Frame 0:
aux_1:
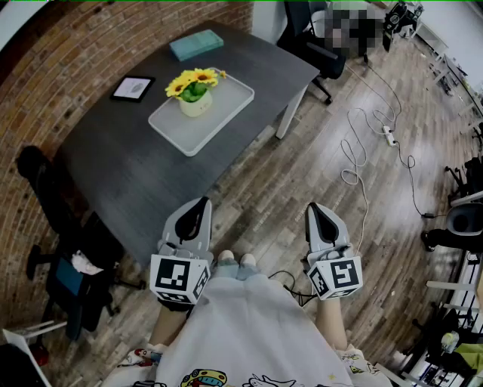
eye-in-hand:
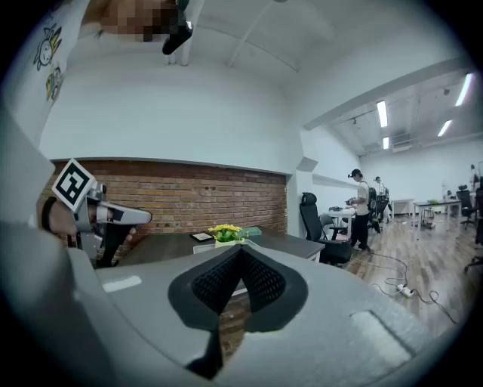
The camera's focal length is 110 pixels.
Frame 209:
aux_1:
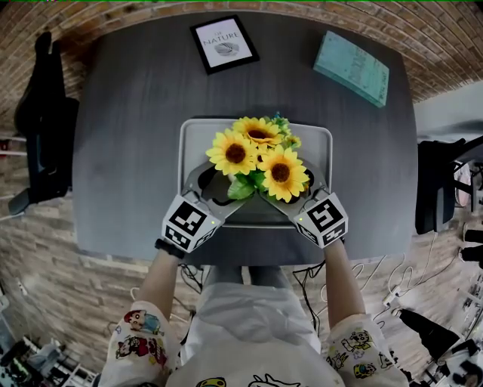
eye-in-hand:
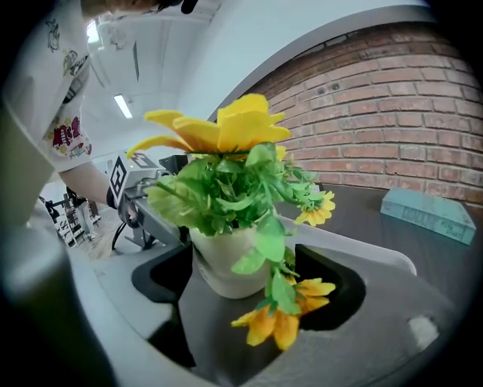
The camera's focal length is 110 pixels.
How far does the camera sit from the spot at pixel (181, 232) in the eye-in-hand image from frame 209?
~0.10 metres
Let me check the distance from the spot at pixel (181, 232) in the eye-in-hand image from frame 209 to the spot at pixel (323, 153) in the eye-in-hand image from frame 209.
~0.60 metres
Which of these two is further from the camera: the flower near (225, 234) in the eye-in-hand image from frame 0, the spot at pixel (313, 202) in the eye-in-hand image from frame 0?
the spot at pixel (313, 202) in the eye-in-hand image from frame 0
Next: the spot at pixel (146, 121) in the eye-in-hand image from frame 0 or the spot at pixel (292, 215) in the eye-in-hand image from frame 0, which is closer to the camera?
the spot at pixel (146, 121) in the eye-in-hand image from frame 0
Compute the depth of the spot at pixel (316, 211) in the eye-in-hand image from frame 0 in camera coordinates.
~1.45 metres
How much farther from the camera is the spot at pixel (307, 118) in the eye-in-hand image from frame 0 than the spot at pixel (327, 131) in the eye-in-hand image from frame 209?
0.91 metres
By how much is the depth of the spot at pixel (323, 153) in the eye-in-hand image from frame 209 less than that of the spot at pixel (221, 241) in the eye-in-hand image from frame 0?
0.14 metres
